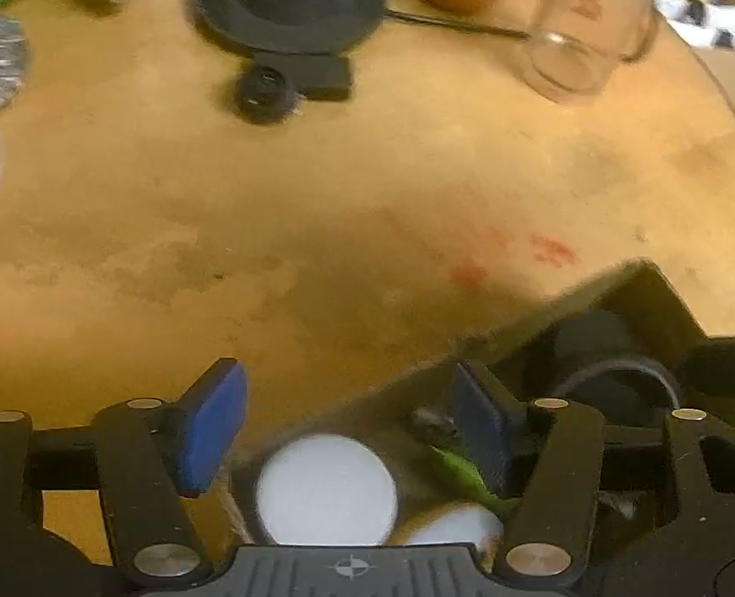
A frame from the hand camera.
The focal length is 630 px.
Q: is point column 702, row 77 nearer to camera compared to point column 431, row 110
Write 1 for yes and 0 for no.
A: 0
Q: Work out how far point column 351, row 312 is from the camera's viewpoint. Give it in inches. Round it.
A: 14 inches
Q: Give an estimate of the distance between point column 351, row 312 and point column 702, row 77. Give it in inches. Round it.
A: 17 inches
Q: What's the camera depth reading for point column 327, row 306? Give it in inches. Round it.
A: 14 inches
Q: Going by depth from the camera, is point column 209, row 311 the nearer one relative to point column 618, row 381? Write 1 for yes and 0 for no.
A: 0
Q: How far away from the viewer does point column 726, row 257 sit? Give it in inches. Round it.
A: 16 inches
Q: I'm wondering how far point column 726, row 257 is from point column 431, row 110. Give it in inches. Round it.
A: 10 inches
